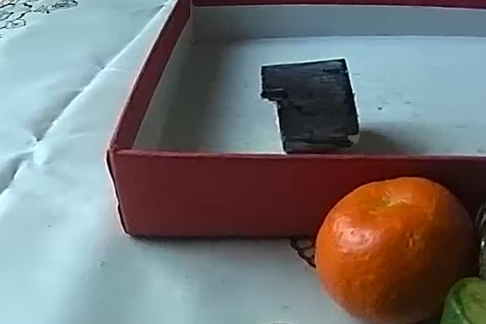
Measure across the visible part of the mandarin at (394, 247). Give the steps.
Physical size ≈ 4.4 cm
Edges: (345, 309), (443, 187)
Size in the image = sqrt((443 - 345)^2 + (309 - 187)^2) = 156 px
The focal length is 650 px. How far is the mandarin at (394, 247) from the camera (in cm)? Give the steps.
Depth = focal length * physical size / size in the image = 650 * 4.4 / 156 = 18.3 cm
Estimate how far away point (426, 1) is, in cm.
35.5
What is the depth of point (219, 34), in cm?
36.0
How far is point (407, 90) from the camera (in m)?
0.306
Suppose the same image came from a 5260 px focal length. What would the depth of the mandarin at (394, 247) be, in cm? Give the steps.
Depth = focal length * physical size / size in the image = 5260 * 4.4 / 156 = 148.4 cm
